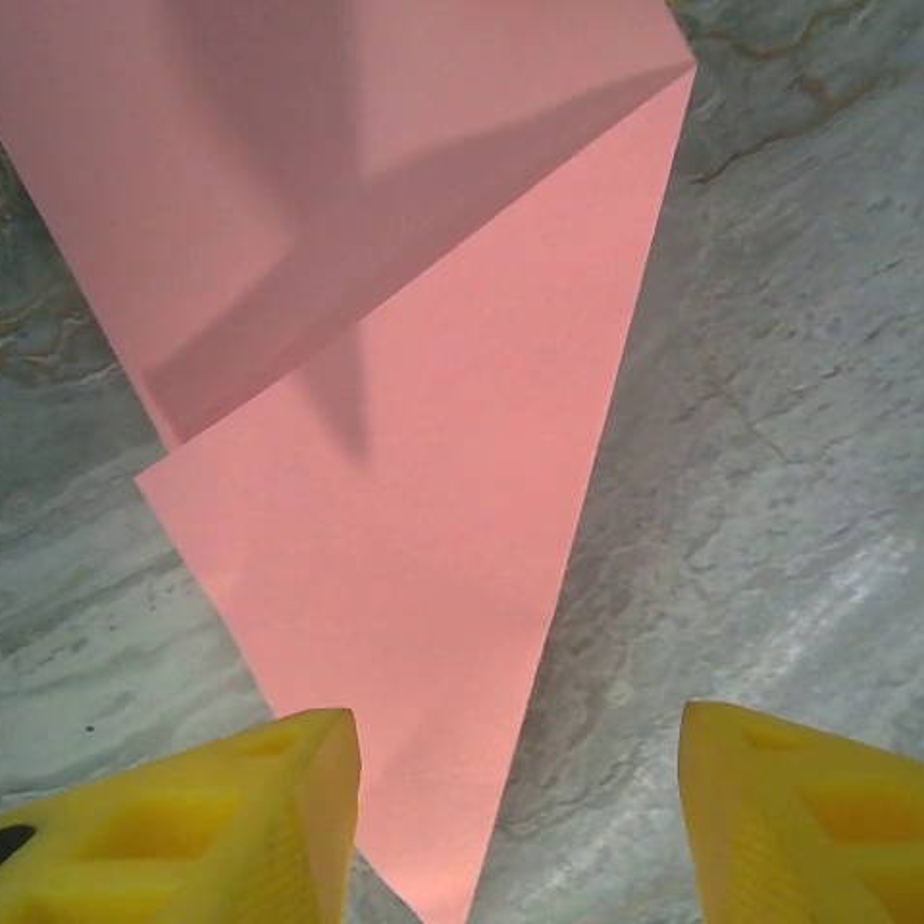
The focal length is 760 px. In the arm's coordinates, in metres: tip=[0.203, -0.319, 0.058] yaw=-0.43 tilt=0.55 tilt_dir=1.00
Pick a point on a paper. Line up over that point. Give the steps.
Paper: pixel (355, 251)
Going straight down, the gripper lands at: (496, 682)
Offset right in the image ≈ -0.026 m
Offset up in the image ≈ 0.077 m
Image right, in the arm's axes = (cos(yaw), sin(yaw)) = (cos(-0.43), sin(-0.43)) = (0.909, -0.417)
Image up, in the arm's axes = (-sin(yaw), cos(yaw)) = (0.417, 0.909)
Move = offset right × image right + offset up × image up = -0.026 × (0.909, -0.417) + 0.077 × (0.417, 0.909) = (0.008, 0.081) m
New position = tip + move = (0.203, -0.319) + (0.008, 0.081) = (0.211, -0.238) m
Distance to move = √(0.008² + 0.081²) = 0.081 m
Lined up to begin with (within 0.02 m)? 0.081 ≥ 0.02, so no
